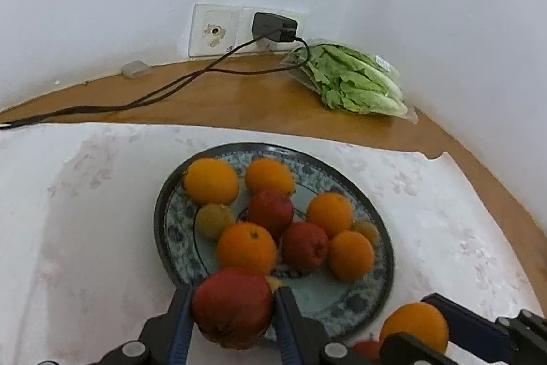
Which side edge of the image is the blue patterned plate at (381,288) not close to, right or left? left
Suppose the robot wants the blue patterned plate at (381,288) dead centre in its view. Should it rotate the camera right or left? right
